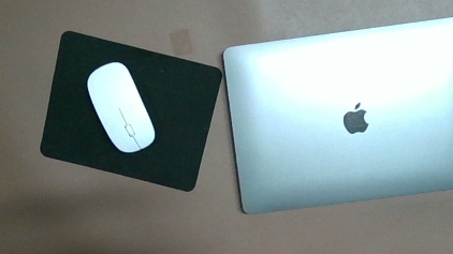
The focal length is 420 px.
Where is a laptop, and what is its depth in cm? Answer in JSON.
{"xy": [362, 114], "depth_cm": 51.4}
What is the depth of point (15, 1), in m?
0.508
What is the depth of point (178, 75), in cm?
51.6
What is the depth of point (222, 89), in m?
0.519
